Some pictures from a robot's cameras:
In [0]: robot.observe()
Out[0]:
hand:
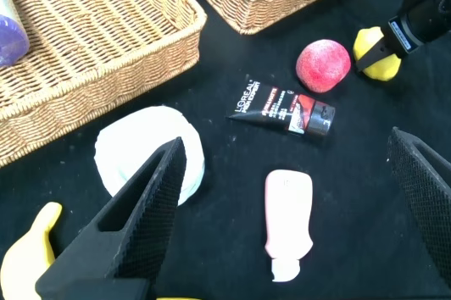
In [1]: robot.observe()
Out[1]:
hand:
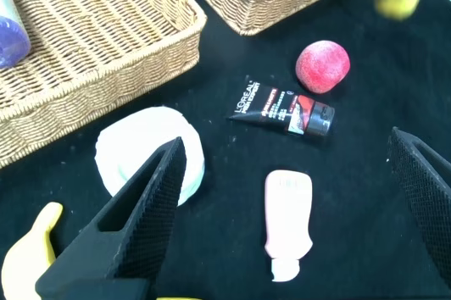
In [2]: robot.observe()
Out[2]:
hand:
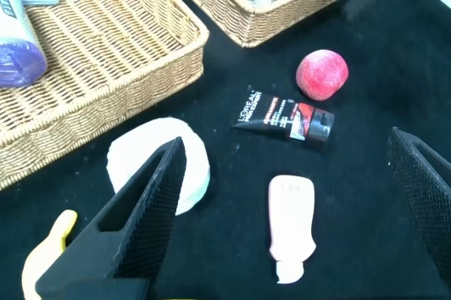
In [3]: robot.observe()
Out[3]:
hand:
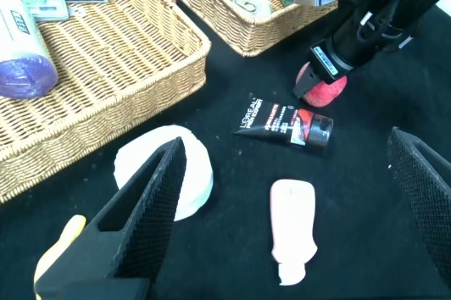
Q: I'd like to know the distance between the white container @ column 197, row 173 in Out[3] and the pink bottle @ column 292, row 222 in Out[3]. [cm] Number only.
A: 11.8
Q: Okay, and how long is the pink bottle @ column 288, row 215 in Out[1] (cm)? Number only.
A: 11.4
